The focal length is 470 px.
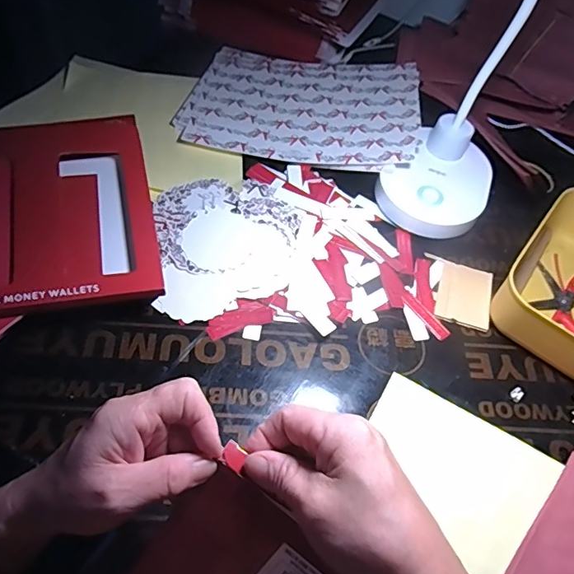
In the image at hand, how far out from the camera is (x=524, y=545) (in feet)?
1.113

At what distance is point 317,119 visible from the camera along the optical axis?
59.7 cm

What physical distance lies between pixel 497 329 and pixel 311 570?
30.1cm

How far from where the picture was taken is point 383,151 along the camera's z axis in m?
0.550

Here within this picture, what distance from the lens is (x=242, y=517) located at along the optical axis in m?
0.349

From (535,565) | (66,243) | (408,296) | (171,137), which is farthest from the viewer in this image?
(171,137)

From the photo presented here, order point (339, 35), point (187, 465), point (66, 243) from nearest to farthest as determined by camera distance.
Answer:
point (187, 465) → point (66, 243) → point (339, 35)

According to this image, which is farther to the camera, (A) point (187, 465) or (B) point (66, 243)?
(B) point (66, 243)

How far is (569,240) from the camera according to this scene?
548mm

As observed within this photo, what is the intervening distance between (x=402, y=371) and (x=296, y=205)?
21.1 cm

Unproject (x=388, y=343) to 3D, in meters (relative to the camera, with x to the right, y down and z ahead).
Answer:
(0.093, 0.054, 0.438)

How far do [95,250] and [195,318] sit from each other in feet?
0.342

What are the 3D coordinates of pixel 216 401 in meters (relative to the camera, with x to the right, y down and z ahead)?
(-0.059, 0.096, 0.381)

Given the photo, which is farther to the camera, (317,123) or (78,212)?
(317,123)

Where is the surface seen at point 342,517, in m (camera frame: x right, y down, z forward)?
(0.026, 0.110, 0.214)

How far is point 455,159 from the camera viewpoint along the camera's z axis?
567 millimetres

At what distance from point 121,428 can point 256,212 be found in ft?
0.997

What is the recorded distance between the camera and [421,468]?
1.240ft

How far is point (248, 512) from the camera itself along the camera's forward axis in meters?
0.350

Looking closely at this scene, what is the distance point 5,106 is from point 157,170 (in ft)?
0.585

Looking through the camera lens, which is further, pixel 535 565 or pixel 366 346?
pixel 366 346

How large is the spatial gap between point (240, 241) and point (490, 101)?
1.335 feet

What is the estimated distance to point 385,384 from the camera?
412mm
